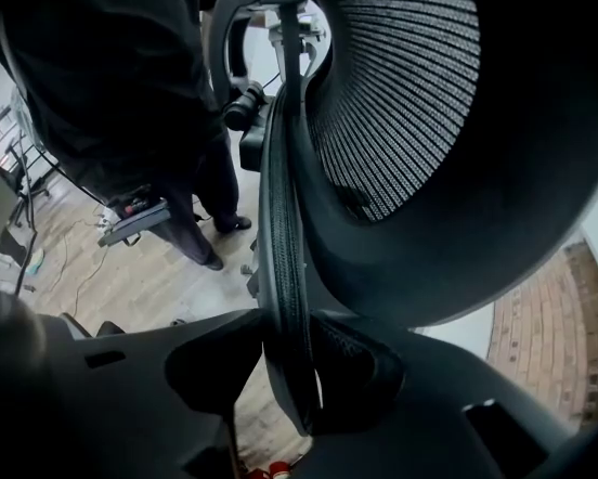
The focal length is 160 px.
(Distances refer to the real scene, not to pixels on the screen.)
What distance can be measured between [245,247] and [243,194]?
47.5cm

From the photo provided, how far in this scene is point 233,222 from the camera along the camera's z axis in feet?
3.53

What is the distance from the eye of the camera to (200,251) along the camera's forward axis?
859 millimetres

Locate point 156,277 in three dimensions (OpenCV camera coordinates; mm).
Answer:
(-934, 267, 854)

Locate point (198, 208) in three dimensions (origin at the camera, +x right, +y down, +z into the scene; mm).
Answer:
(-795, -241, 1154)

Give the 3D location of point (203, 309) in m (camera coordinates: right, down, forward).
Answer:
(-0.584, 0.439, 0.879)

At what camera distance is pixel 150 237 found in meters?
0.94

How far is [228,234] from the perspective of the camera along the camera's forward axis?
3.690 feet

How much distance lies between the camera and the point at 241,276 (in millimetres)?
1031

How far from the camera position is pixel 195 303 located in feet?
2.88

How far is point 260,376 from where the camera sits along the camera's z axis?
0.83 m

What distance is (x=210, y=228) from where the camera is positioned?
3.635 ft

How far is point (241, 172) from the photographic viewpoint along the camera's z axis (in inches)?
54.74
